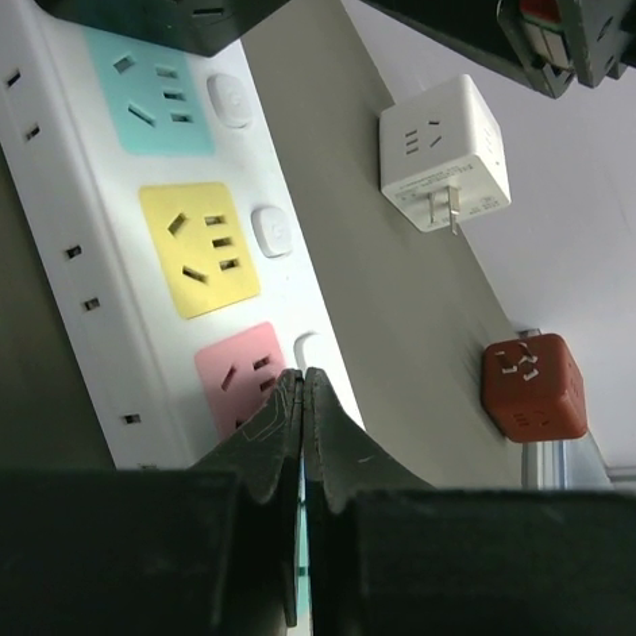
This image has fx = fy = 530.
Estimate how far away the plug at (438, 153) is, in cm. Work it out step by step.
Real size ≈ 7.8 cm
Edges: (413, 98), (467, 217)
Apparent size = sqrt((467 - 413)^2 + (217 - 98)^2) = 131 px
Distance from the camera = focal length * real size / apparent size = 530 * 7.8 / 131 = 31.6 cm
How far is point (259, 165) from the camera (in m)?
0.166
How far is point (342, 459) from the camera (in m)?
0.083
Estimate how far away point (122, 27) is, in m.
0.127
